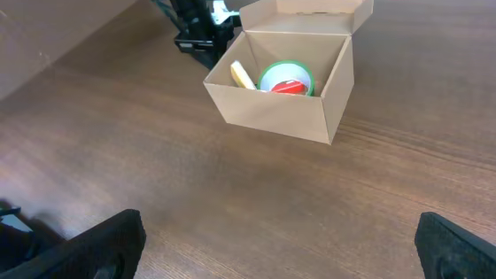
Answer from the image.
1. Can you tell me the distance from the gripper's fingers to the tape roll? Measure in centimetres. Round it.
Approx. 39 cm.
